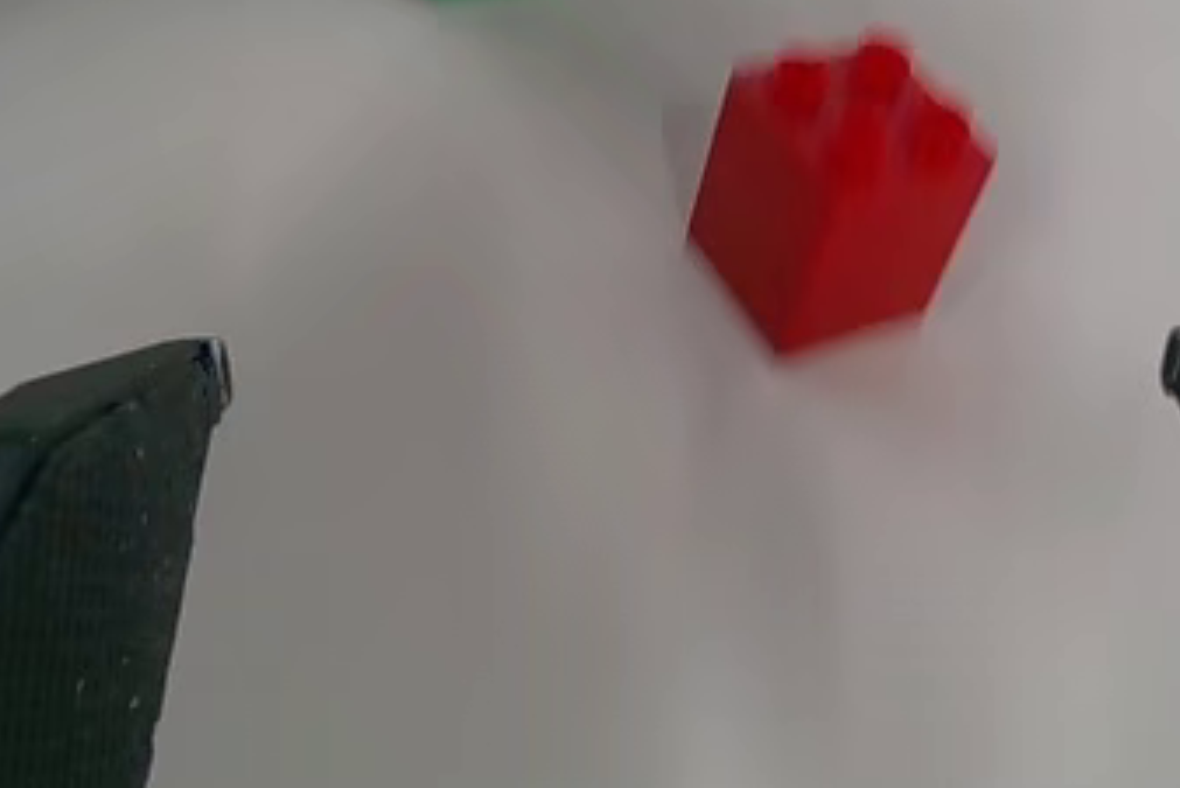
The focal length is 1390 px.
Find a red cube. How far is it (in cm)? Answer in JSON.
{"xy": [845, 176], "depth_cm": 20.3}
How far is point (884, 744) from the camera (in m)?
0.184
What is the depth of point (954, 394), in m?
0.233
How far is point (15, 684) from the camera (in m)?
0.068
